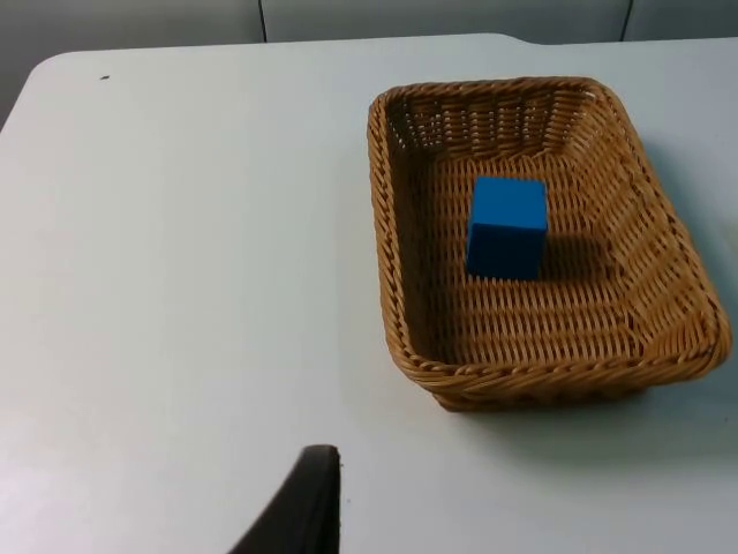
Q1. Does the basket at (386, 266) surpass 14 inches in width?
A1. nope

Q2. teleop here, will the blue cube at (506, 226) fit between the pads at 1 inch open?
A2. nope

Q3. what is distance between the basket at (386, 266) and the blue cube at (506, 226)
Report lengths in inches. Digits only.
A3. 3.5

